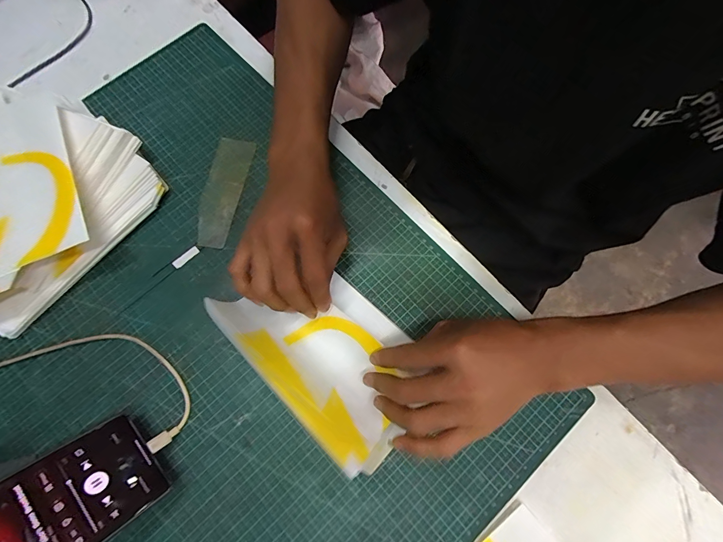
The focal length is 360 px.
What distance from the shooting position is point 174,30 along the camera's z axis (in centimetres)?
43.6

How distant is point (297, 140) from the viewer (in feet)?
1.021

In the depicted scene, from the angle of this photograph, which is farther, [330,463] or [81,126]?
[81,126]

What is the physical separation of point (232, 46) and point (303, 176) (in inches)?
10.12

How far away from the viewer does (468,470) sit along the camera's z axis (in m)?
0.303

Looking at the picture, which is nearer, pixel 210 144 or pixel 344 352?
pixel 344 352

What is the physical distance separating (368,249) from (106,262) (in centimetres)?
26.3

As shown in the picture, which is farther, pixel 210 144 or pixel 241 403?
pixel 210 144

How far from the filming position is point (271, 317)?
33.5cm

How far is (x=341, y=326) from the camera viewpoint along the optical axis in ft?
1.058

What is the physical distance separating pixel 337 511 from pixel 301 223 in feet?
0.782

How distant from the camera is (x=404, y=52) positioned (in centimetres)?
117.3

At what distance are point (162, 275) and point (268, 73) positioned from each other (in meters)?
0.271

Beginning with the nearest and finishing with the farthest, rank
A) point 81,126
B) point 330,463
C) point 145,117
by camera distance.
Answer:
1. point 330,463
2. point 81,126
3. point 145,117

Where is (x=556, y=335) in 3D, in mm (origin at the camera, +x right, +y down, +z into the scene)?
(148, 49, 269)

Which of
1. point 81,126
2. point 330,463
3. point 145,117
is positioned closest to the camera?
point 330,463

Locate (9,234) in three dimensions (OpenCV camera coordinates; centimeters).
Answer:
(-31.2, -3.3, 31.6)

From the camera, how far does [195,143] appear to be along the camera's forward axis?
0.392 meters

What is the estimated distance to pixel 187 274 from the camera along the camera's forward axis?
13.84 inches

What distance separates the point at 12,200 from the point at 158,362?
0.199 meters

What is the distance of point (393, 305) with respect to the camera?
341 millimetres

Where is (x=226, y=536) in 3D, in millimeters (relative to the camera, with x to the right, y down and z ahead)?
(-110, 218, 292)

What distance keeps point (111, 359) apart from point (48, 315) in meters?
0.080
